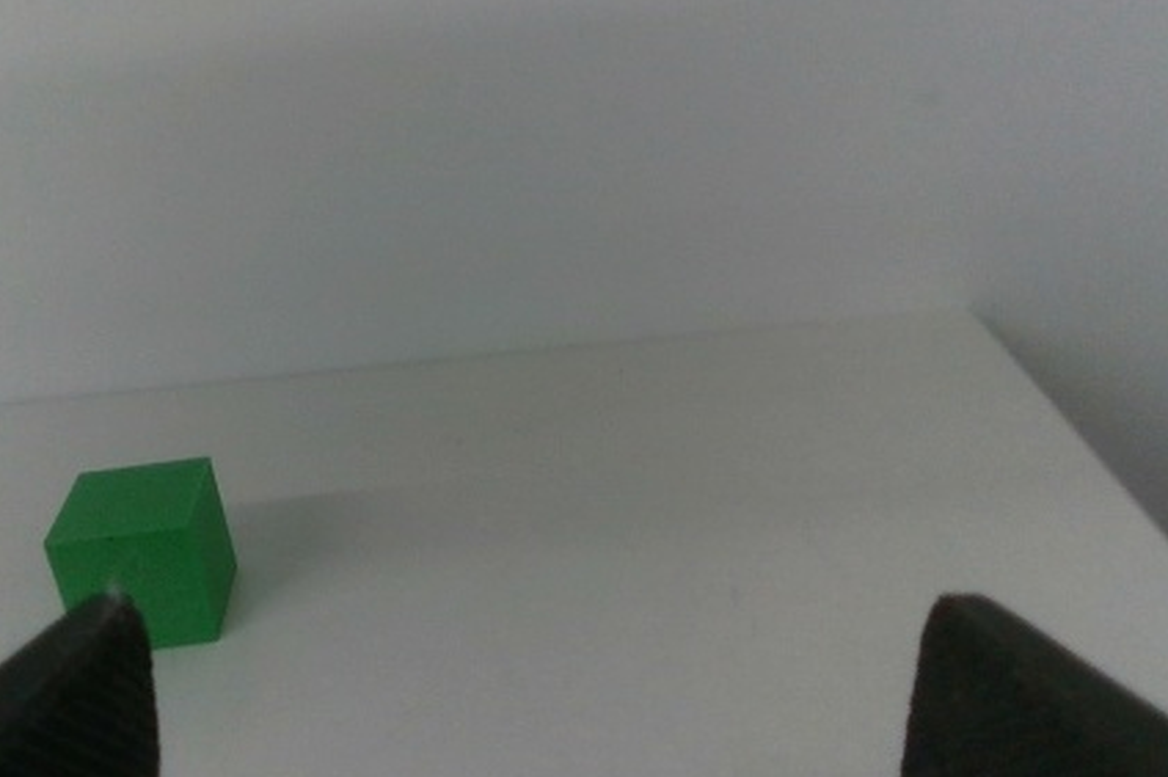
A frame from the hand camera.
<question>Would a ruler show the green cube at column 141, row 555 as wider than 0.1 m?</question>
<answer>No</answer>
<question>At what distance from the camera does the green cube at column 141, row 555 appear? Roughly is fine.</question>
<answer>44 cm</answer>
